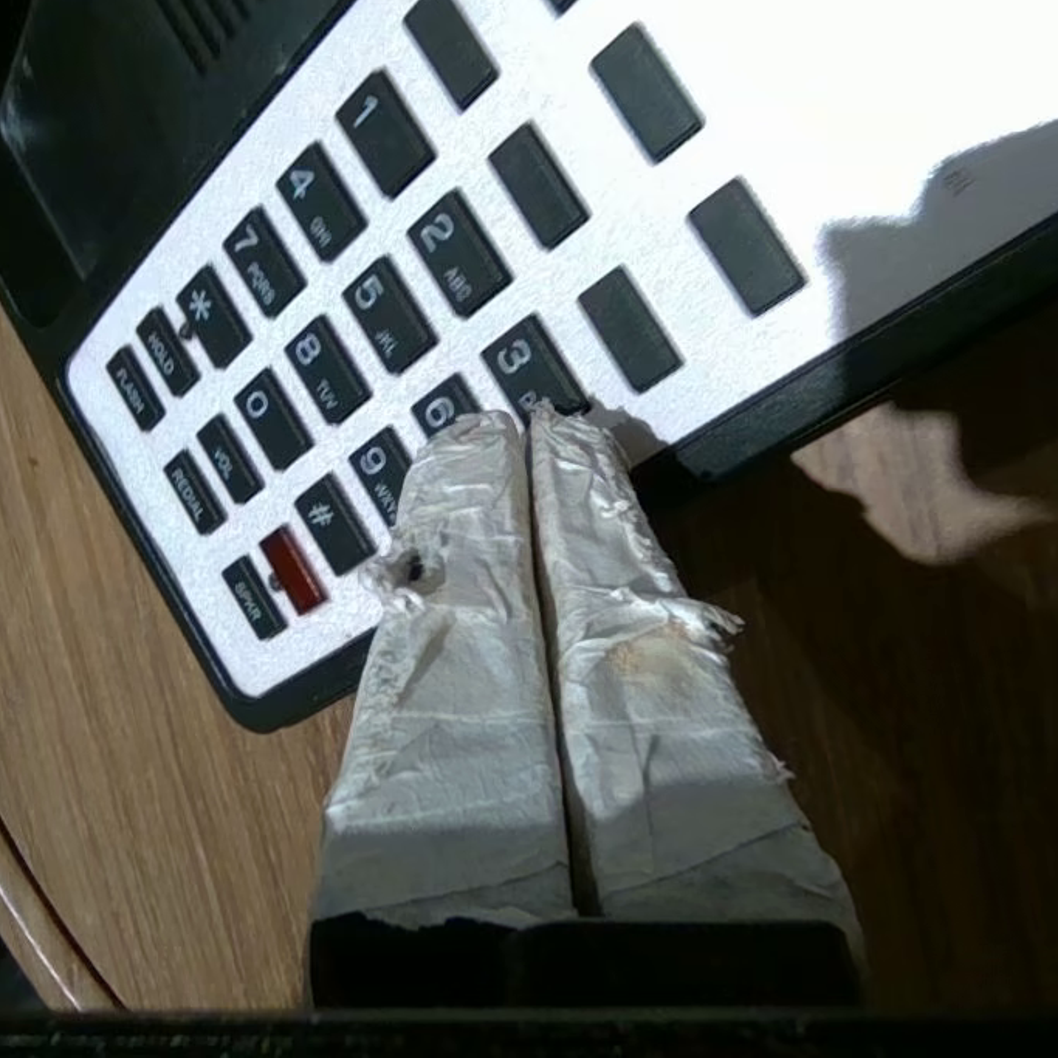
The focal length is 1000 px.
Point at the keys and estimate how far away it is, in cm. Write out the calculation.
Location: (367, 309)
Opposite edges: (363, 273), (416, 360)
Span in the image = √((416 − 363)² + (360 − 273)²) = 102 px
Real span ≈ 1.5 cm
Depth = focal length × real span ÷ span in the image = 1000 × 1.5 ÷ 102 = 14.7 cm
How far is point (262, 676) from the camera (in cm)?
18.4
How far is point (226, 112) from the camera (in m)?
0.152
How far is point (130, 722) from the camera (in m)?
0.253
